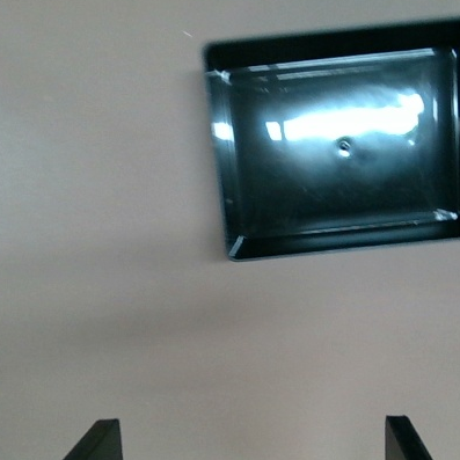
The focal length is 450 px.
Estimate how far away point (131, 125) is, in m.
0.59
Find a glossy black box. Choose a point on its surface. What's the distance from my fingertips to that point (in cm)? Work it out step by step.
Where the fingertips would meet: pixel (253, 425), depth ≈ 16.4 cm
Glossy black box: pixel (356, 138), depth ≈ 59.1 cm
Forward = object depth - fingertip depth = 59.1 - 16.4 = 42.7 cm
Right of the fingertips ≈ 10.7 cm
Down from the fingertips ≈ -22.3 cm
Straight-line distance = sqrt(forward^2 + right^2 + down^2) = sqrt(42.7^2 + 10.7^2 + (-22.3)^2) = 49.3 cm
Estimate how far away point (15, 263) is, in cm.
62.9
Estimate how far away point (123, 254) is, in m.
0.63
